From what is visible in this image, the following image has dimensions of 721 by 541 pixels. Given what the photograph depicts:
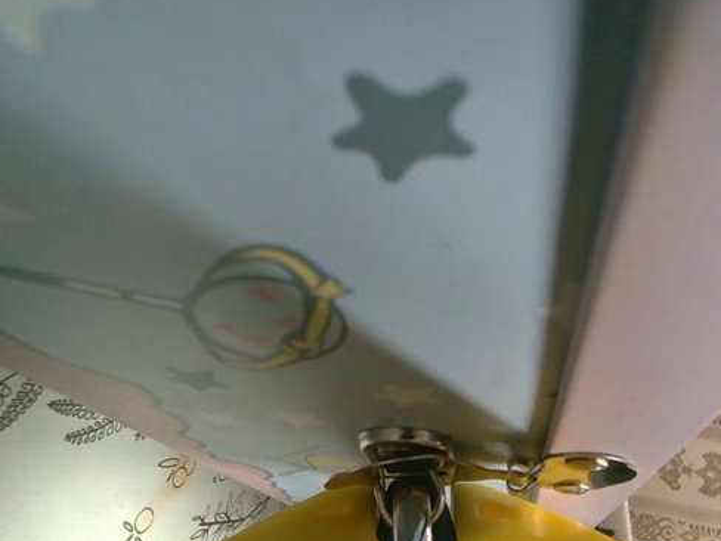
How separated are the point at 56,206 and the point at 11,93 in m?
0.010

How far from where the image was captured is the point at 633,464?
3.16 inches

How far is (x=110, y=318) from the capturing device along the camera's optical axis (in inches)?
2.43

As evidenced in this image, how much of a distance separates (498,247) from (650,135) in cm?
1.4

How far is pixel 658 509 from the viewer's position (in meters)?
0.597

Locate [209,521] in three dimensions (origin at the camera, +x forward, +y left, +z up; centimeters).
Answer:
(15.0, 3.9, -6.6)

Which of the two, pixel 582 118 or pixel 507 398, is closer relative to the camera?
pixel 582 118

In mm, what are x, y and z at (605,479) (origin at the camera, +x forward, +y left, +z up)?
(82, -36, -31)

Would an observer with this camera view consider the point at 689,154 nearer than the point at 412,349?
Yes

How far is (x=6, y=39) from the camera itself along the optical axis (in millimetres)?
38

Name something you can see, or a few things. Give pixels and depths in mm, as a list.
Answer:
- tin [225, 121]: 40 mm

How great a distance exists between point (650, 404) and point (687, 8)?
1.87 inches

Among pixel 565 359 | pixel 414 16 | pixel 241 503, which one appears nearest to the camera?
pixel 414 16

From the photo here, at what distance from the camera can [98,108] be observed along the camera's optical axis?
0.041 metres

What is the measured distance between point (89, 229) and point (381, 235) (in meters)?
0.025

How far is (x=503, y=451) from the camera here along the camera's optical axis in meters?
0.079

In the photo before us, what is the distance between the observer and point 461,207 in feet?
0.144

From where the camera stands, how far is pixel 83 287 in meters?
0.057
